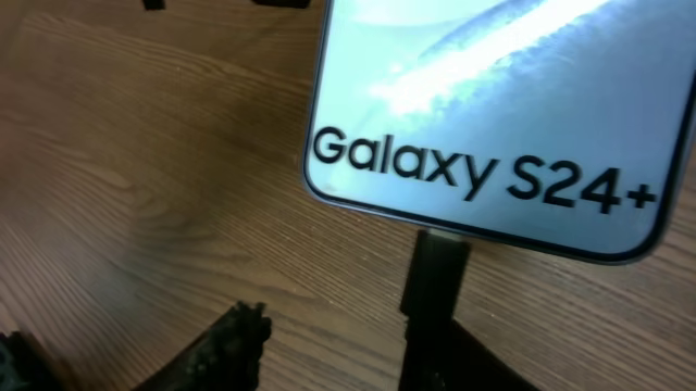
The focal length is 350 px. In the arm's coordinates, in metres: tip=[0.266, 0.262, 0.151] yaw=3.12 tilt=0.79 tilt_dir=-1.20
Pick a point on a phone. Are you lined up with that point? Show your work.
Phone: pixel (501, 128)
Where the gripper would land, going straight down: (430, 308)
Gap right in the image ≈ 0.043 m
Gap up in the image ≈ 0.041 m
Image right, in the arm's axes = (cos(yaw), sin(yaw)) = (cos(3.12), sin(3.12)) = (-1.000, 0.022)
Image up, in the arm's axes = (-sin(yaw), cos(yaw)) = (-0.022, -1.000)
Move = gap right · image right + gap up · image up = 0.043 · (-1.000, 0.022) + 0.041 · (-0.022, -1.000) = (-0.044, -0.040) m
Goal = tip + move = (0.266, 0.262) + (-0.044, -0.040) = (0.222, 0.222) m
Distance to move = √((-0.044)² + (-0.040)²) = 0.059 m
Lined up (within 0.02 m)? 0.059 ≥ 0.02, so no
